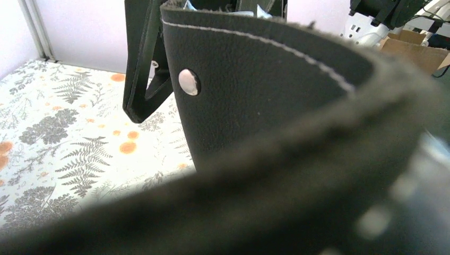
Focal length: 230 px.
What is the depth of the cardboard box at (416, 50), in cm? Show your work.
Actual size ≈ 9.3 cm
Edges: (411, 61), (424, 34)
Size in the image = sqrt((424 - 411)^2 + (61 - 34)^2) = 30 px
Depth = focal length * actual size / size in the image = 230 * 9.3 / 30 = 71.3 cm
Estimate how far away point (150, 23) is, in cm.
13.0
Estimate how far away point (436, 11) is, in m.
0.661
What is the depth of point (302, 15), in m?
0.681
